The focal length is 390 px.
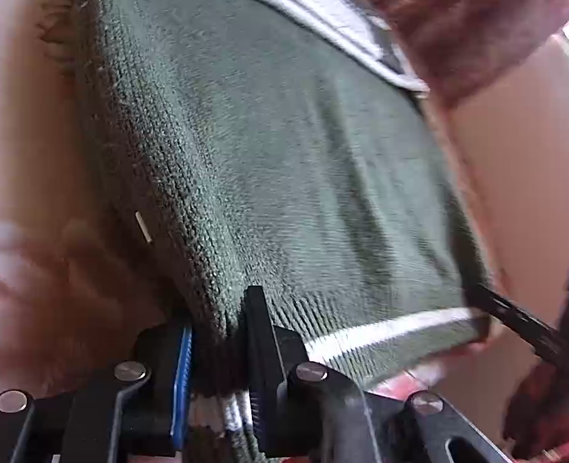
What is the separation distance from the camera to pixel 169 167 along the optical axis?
4.44 inches

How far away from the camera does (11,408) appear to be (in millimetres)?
57

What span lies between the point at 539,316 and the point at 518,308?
33.4 cm

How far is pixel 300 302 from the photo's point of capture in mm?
174

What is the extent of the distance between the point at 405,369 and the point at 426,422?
170mm

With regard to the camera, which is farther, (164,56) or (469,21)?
(469,21)

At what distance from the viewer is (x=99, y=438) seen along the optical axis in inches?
2.19

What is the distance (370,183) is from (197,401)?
0.682 feet

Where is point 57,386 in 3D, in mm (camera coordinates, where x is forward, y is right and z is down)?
(95, -65, 49)

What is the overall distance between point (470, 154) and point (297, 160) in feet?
1.874

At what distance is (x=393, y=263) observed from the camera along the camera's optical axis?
0.253 meters

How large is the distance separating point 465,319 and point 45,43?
360mm

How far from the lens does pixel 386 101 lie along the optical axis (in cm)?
38.3

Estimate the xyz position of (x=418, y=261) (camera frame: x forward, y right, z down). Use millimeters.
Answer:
(288, 104, 24)

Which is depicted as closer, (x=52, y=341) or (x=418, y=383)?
(x=52, y=341)

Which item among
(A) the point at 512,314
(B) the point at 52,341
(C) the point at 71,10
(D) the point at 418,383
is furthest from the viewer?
(A) the point at 512,314

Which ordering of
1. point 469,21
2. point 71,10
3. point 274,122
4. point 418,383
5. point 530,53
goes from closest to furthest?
point 71,10, point 274,122, point 418,383, point 530,53, point 469,21

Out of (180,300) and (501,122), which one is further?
(501,122)

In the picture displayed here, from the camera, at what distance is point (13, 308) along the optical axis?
92 millimetres

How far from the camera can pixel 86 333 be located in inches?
4.22

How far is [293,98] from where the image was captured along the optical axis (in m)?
0.239

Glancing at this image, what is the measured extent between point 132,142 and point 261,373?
0.258ft

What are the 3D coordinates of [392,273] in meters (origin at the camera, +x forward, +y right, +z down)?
(0.248, 0.072, 0.028)
